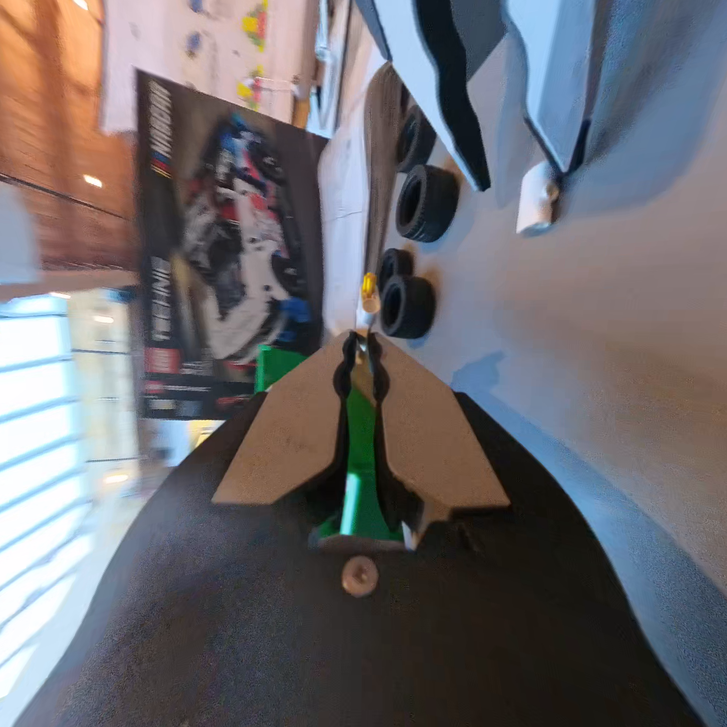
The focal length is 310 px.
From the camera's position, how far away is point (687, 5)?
3.45 inches

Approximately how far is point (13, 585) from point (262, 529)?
743.3 cm

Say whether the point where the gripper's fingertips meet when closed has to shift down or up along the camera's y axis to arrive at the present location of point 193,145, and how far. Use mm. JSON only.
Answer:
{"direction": "up", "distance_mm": 265}

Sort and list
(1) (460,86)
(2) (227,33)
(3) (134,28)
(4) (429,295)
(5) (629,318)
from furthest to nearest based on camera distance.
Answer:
(3) (134,28) → (2) (227,33) → (4) (429,295) → (1) (460,86) → (5) (629,318)

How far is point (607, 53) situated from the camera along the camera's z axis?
0.353ft

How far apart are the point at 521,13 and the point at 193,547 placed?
0.508ft

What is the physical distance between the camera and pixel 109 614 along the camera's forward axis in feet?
0.160

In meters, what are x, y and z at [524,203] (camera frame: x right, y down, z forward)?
(0.068, -0.068, 0.129)

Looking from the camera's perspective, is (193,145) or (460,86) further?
(193,145)

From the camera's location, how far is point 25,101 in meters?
3.598

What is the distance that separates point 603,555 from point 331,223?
1.312 ft

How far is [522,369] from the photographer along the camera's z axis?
13.3 cm

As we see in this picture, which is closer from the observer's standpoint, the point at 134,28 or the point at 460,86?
the point at 460,86

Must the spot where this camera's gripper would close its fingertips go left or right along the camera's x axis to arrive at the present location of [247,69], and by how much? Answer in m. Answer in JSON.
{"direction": "left", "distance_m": 0.181}

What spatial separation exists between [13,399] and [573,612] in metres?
7.485

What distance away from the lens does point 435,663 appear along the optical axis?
0.135 feet

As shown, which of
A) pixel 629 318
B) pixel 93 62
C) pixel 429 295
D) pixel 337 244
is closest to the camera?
pixel 629 318

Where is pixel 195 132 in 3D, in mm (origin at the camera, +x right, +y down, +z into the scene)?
(-214, -294, 389)

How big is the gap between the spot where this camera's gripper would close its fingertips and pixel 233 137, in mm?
416

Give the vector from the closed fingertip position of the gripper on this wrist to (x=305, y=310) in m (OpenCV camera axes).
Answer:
(-0.096, -0.073, 0.354)

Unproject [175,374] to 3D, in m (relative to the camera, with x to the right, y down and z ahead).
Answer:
(-0.290, 0.017, 0.471)

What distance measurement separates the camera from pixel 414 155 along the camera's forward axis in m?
0.218

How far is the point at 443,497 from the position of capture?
2.58 inches

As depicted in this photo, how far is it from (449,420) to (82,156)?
6806mm

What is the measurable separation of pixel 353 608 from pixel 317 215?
0.500 meters

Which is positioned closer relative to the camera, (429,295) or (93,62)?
(429,295)

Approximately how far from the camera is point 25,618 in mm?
4196
